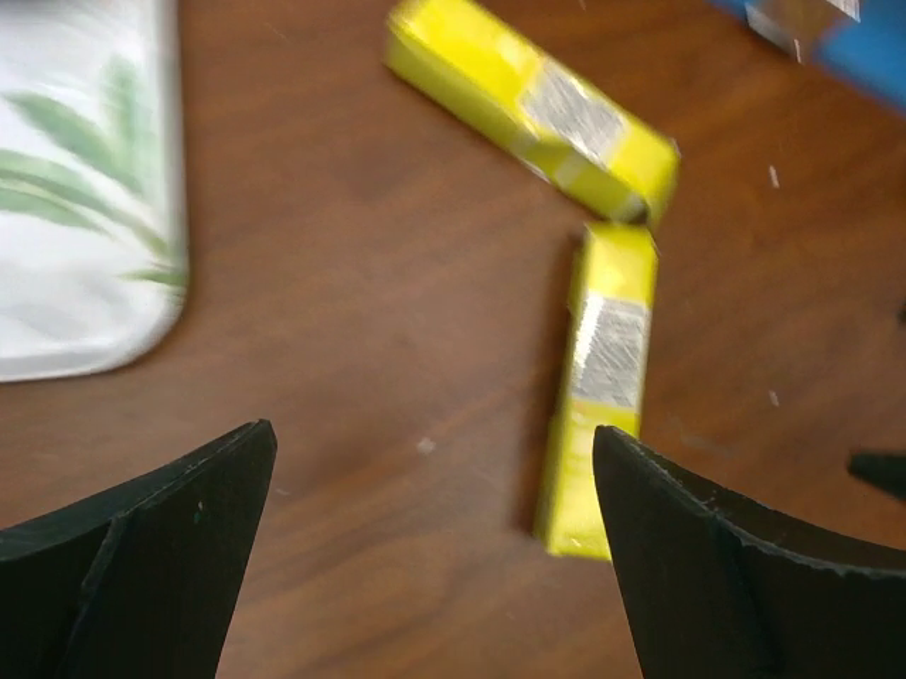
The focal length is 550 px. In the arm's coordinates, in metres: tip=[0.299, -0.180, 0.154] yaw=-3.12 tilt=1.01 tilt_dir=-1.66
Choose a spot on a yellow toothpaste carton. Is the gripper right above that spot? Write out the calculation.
Yellow toothpaste carton: at (450, 48)
Spot straight below the gripper: (391, 432)
Error right in the picture ≈ 0.021 m
Error up in the picture ≈ 0.191 m
Picture right, in the arm's axes = (cos(yaw), sin(yaw)) = (cos(-3.12), sin(-3.12)) = (-1.000, -0.022)
Picture up, in the arm's axes = (-sin(yaw), cos(yaw)) = (0.022, -1.000)
Move = error right * picture right + error up * picture up = 0.021 * (-1.000, -0.022) + 0.191 * (0.022, -1.000) = (-0.017, -0.191) m
Target = tip + move = (0.299, -0.180) + (-0.017, -0.191) = (0.282, -0.371) m
Distance to move = sqrt((-0.017)^2 + (-0.191)^2) = 0.192 m
Lined up (within 0.02 m)? 0.192 >= 0.02, so no
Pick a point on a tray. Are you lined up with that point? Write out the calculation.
Tray: at (92, 225)
Spot straight below the gripper: (391, 432)
Error right in the picture ≈ -0.144 m
Error up in the picture ≈ 0.095 m
Picture right, in the arm's axes = (cos(yaw), sin(yaw)) = (cos(-3.12), sin(-3.12)) = (-1.000, -0.022)
Picture up, in the arm's axes = (-sin(yaw), cos(yaw)) = (0.022, -1.000)
Move = error right * picture right + error up * picture up = -0.144 * (-1.000, -0.022) + 0.095 * (0.022, -1.000) = (0.146, -0.092) m
Target = tip + move = (0.299, -0.180) + (0.146, -0.092) = (0.445, -0.272) m
Distance to move = sqrt(0.146^2 + (-0.092)^2) = 0.173 m
Lined up (within 0.02 m)? 0.173 >= 0.02, so no
